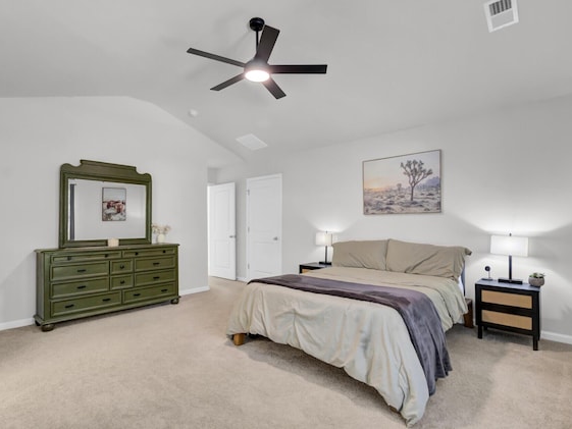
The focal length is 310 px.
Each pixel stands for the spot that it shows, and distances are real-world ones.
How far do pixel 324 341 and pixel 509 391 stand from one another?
138cm

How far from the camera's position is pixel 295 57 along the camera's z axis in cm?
337

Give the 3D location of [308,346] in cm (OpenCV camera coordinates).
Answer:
(18, 111, 262)

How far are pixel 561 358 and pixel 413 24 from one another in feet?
10.9

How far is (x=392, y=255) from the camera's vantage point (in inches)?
162

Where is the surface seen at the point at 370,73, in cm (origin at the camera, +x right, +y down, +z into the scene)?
(93, -156, 350)

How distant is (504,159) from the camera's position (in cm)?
373

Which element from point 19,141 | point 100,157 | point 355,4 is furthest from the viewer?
point 100,157

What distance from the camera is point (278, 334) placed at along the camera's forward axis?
2.85 metres

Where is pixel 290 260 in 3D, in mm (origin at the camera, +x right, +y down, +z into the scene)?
(68, 849, 5783)

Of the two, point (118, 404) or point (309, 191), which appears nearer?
point (118, 404)

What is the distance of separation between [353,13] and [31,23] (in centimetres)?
263

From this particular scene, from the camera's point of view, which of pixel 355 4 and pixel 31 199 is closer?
pixel 355 4

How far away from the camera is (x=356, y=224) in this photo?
4.94 m

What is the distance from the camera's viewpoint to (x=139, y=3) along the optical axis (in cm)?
252

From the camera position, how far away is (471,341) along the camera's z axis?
3.36 metres

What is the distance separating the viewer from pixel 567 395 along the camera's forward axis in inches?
92.0

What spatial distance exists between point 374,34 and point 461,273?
2760 mm

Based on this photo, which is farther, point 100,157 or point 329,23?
point 100,157

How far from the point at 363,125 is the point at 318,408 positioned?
365 cm

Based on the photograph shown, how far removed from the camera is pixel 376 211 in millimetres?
4699

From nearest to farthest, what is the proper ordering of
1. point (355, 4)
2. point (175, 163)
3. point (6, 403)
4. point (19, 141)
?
point (6, 403) < point (355, 4) < point (19, 141) < point (175, 163)

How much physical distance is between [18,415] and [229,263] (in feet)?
15.7
